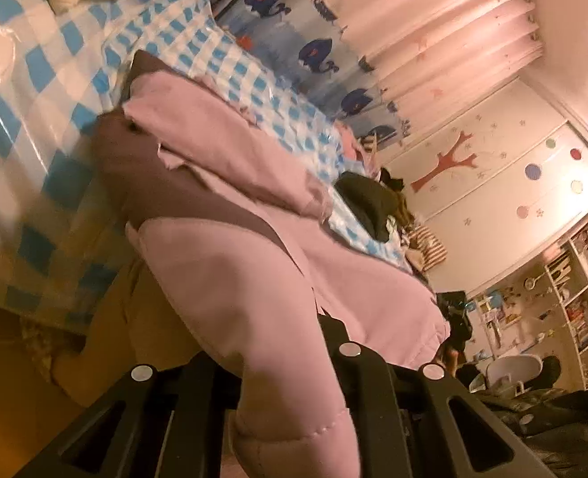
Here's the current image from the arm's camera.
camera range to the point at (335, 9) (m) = 1.1
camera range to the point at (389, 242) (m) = 1.3
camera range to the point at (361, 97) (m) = 1.5
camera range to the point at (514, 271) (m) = 1.4
